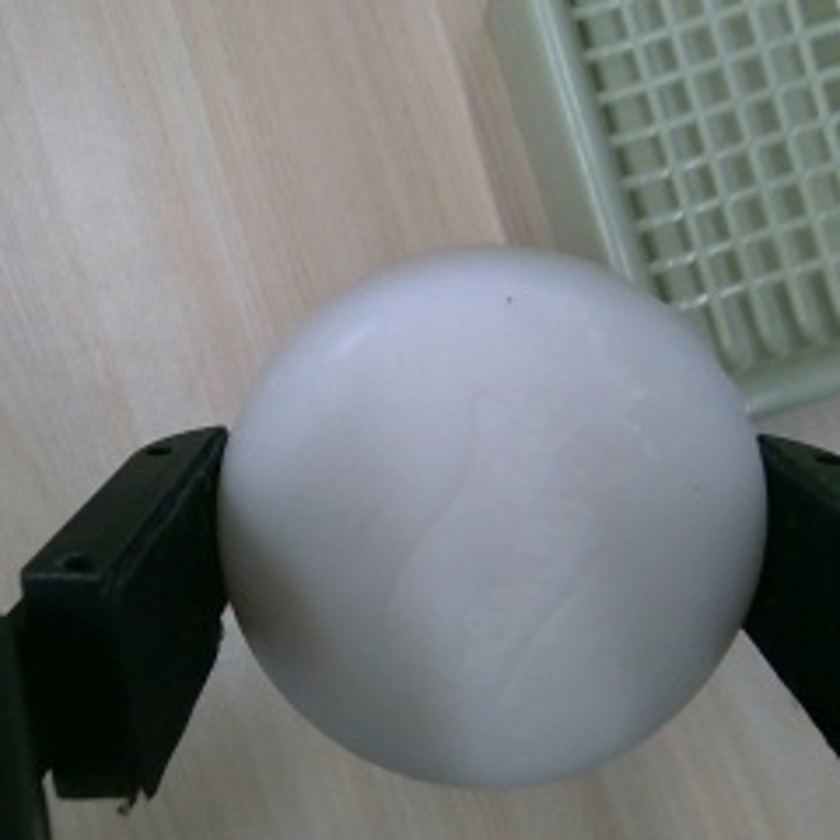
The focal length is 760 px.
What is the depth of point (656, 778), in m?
0.190
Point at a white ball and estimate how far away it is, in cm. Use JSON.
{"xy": [495, 491], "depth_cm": 7.7}
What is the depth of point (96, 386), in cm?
19.0
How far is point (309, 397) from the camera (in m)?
0.080
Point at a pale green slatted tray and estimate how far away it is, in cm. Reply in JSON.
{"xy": [775, 155], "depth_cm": 16.8}
